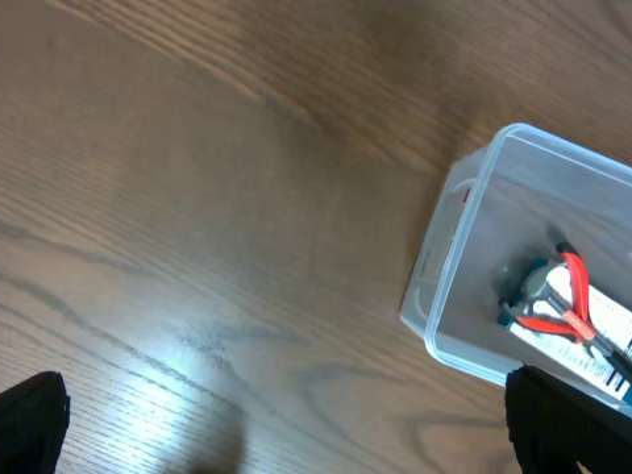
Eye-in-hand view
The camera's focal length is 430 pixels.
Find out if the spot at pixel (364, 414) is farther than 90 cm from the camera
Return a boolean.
false
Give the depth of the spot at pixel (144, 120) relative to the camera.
~36.9 cm
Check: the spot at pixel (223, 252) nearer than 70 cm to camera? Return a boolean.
true
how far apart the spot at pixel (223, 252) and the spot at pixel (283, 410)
~15.4 cm
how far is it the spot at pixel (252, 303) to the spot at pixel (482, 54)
~32.2 cm
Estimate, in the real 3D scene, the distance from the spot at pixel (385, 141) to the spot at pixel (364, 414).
~25.4 cm
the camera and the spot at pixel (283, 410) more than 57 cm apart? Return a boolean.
false
